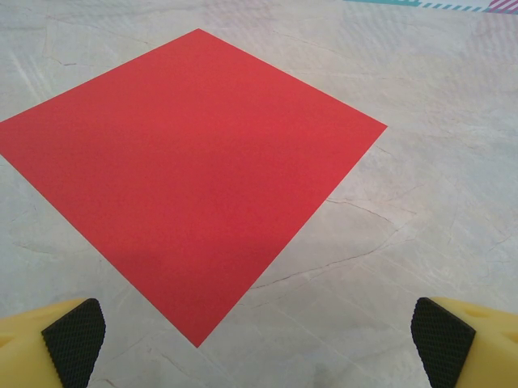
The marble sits 5.0 inches from the gripper's fingertips.
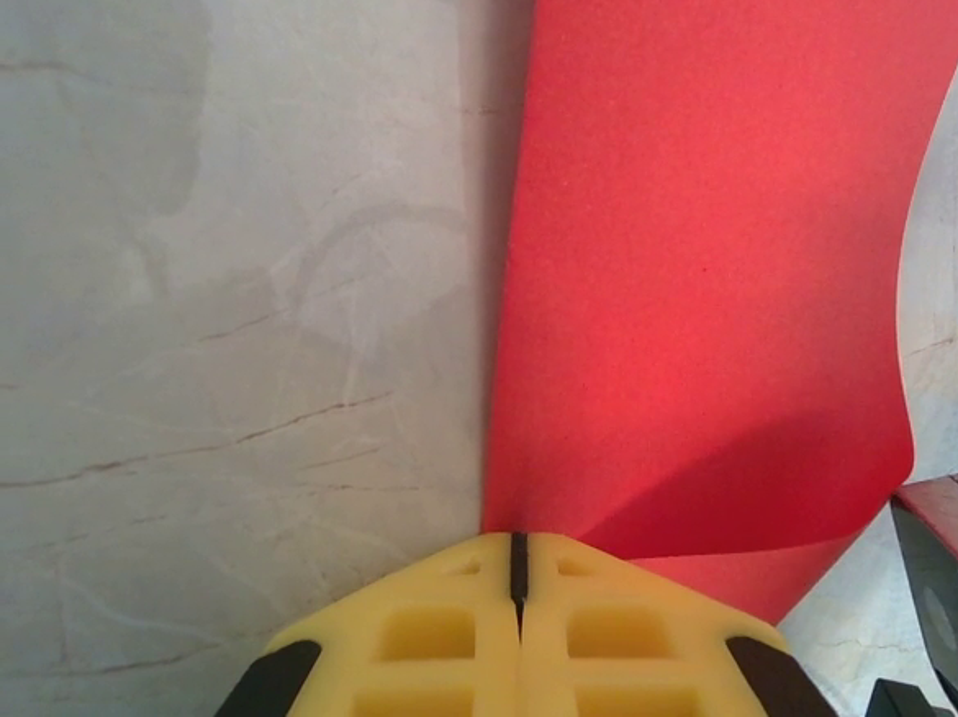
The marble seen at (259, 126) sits 2.7 inches from the gripper's fingertips.
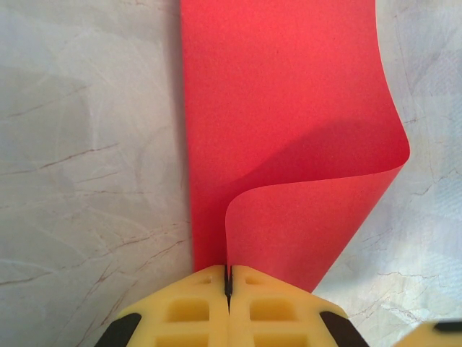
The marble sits 1.8 inches from the gripper's fingertips.
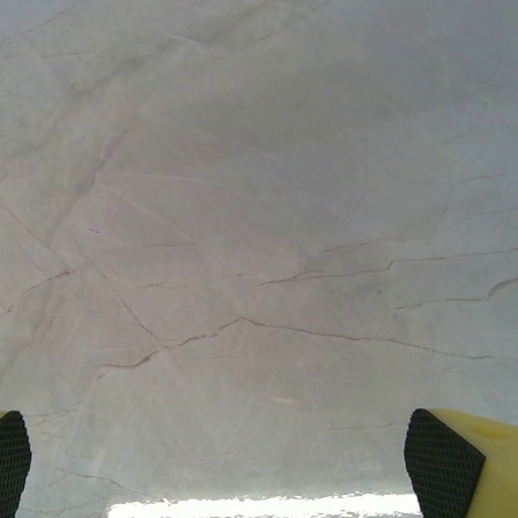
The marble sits 4.2 inches from the gripper's fingertips.
